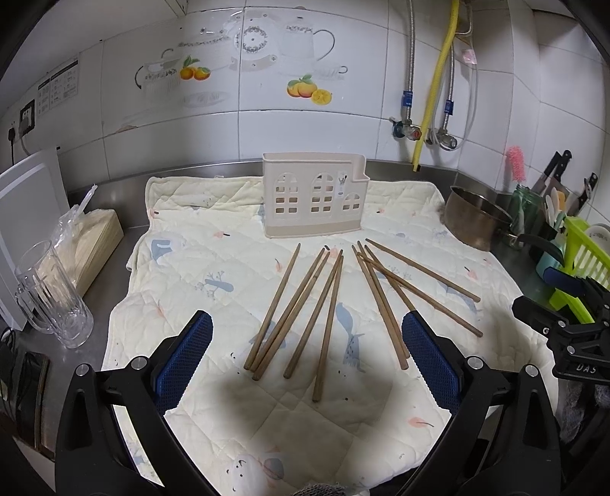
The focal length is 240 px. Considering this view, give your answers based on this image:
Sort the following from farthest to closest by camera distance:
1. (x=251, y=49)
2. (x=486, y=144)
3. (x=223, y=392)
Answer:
1. (x=486, y=144)
2. (x=251, y=49)
3. (x=223, y=392)

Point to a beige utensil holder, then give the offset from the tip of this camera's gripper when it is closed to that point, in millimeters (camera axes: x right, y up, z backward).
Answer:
(314, 198), offset (13, 117, -268)

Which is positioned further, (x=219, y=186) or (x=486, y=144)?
(x=486, y=144)

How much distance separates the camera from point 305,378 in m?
0.21

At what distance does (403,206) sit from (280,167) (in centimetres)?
36.2

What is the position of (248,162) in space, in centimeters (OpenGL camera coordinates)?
(-12.2, 17.4, -45.7)

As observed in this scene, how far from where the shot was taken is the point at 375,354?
0.24m

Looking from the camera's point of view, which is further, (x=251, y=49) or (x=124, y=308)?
(x=251, y=49)

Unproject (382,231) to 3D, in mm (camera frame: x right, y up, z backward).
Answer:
(158, 33, -474)

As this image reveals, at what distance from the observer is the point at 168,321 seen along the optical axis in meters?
0.25

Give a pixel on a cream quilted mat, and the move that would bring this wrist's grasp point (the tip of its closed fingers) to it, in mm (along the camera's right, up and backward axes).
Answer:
(213,267), offset (-145, 3, -214)

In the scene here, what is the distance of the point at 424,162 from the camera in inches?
23.13

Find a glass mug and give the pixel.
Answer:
[51,295]

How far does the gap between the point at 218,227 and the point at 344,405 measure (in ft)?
1.25

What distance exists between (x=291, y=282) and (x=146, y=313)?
0.21 m

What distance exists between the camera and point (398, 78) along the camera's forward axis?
1.427 feet

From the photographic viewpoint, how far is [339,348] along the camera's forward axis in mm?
244

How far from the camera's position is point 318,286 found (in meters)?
0.33

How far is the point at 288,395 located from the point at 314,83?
1.772ft

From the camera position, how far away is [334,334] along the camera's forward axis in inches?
10.24
